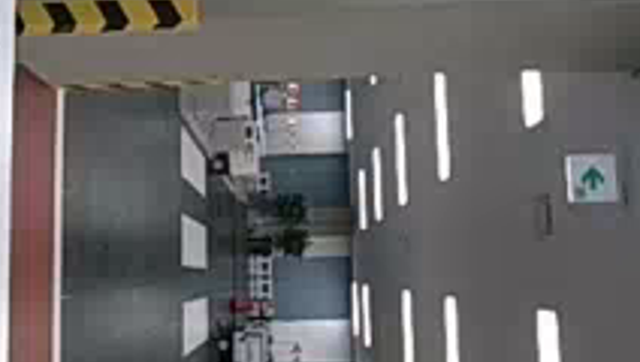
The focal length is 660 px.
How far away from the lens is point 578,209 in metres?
3.763

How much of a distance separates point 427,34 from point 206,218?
634.2 centimetres

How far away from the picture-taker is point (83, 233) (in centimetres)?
348.2

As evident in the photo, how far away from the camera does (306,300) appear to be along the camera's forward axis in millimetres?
10464

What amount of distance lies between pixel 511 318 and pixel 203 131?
466.9 centimetres

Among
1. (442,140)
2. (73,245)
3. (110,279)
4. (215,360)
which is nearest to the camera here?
(73,245)

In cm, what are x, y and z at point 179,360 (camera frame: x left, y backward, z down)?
(139.8, -632.7, 178.1)

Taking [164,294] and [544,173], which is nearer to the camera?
[544,173]

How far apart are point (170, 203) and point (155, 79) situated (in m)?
3.352

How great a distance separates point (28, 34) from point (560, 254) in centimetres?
315.9

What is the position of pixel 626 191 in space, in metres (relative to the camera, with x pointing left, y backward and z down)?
(-1.426, -3.236, 0.054)

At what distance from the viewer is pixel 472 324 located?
19.107 ft

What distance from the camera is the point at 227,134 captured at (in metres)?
8.930

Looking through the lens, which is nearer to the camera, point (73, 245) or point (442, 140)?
point (73, 245)

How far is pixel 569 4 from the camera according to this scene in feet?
7.753

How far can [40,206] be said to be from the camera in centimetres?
288.6

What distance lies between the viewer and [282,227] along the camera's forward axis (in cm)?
1062.3

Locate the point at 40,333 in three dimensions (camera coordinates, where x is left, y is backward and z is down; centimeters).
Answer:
(126.6, -282.9, 69.2)

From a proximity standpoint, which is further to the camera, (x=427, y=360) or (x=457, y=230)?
(x=427, y=360)

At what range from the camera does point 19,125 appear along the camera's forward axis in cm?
267.1

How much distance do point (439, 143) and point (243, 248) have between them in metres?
5.110

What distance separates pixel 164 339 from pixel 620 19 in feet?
14.417

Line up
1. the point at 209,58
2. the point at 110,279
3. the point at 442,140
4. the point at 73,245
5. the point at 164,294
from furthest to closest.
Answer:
the point at 442,140
the point at 164,294
the point at 110,279
the point at 73,245
the point at 209,58
